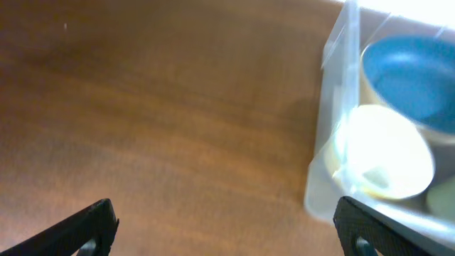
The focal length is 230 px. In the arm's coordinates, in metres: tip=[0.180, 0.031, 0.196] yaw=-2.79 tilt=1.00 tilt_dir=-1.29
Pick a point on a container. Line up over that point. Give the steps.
Container: pixel (352, 30)
Going straight down, the gripper lands at: (207, 246)
Gap right in the image ≈ 0.172 m
Gap up in the image ≈ 0.246 m
Image right, in the arm's axes = (cos(yaw), sin(yaw)) = (cos(-2.79), sin(-2.79)) = (-0.939, -0.344)
Image up, in the arm's axes = (-sin(yaw), cos(yaw)) = (0.344, -0.939)
Move = gap right * image right + gap up * image up = 0.172 * (-0.939, -0.344) + 0.246 * (0.344, -0.939) = (-0.077, -0.290) m
New position = tip + move = (0.180, 0.031) + (-0.077, -0.290) = (0.103, -0.259) m
Distance to move = sqrt((-0.077)^2 + (-0.290)^2) = 0.300 m
Lined up already (within 0.02 m)? 0.300 >= 0.02, so no
